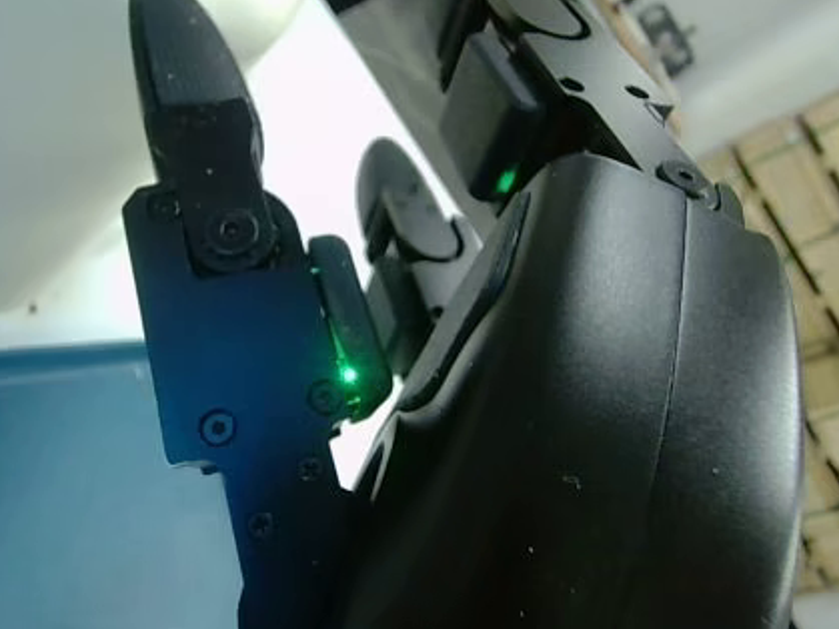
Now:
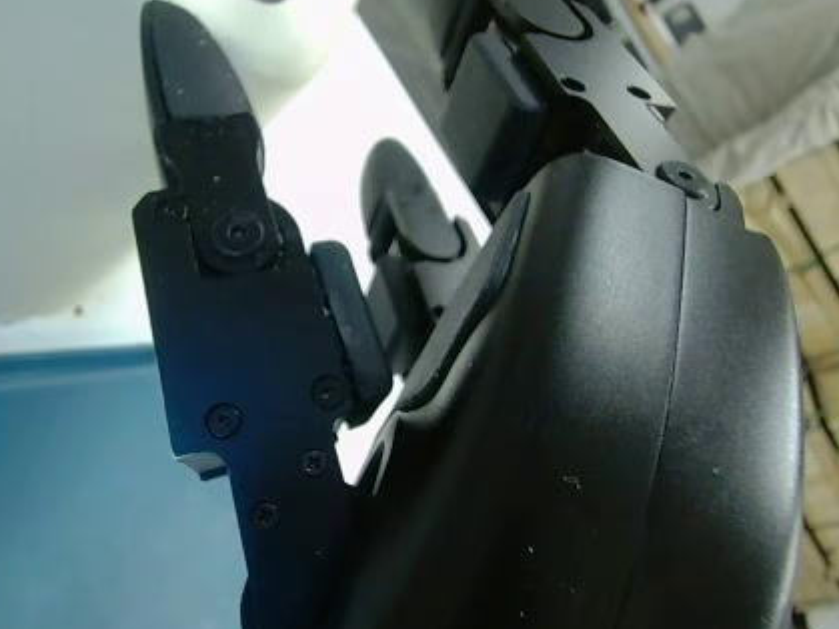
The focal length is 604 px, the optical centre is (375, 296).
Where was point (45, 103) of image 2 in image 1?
out of view
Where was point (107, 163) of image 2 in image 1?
[50, 145]
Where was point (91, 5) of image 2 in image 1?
out of view
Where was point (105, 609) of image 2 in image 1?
[64, 619]
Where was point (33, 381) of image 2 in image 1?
out of view
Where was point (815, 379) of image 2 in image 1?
hidden
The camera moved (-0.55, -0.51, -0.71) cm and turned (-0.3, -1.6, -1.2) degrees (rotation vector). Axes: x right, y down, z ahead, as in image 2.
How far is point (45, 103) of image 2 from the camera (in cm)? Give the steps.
Same point in image 1: out of view, so can't triangulate
Depth by eye ≈ 15.2 cm
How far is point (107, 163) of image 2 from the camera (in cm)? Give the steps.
Same point in image 1: (50, 145)
Lens distortion: small
With the camera's turn undone = (50, 145) rotated by (0.3, 1.6, 1.2) degrees = (74, 137)
Shift in x = 74 - 107 = -33 px
Pixels from centre = 74 - 375 = -301 px
Depth = (focal length × move right - pixels from centre × move ahead) / shift = (604 × (-0.55) - (-301) × (-0.71)) / (-33) = (-332.2 - 213.71) / (-33) = -545.91 / (-33) = 16.5 cm
